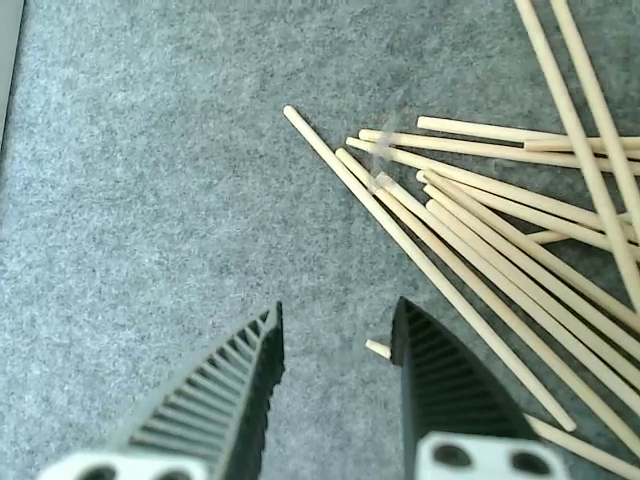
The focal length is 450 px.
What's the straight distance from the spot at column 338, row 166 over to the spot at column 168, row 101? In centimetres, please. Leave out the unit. 11.1
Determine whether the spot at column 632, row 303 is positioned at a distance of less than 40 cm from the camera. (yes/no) yes
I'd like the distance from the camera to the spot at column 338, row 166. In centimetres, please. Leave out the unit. 22.2
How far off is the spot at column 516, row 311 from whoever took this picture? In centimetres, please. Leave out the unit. 19.7
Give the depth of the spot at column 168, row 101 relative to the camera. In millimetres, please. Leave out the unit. 259
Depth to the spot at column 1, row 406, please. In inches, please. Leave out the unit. 10.3
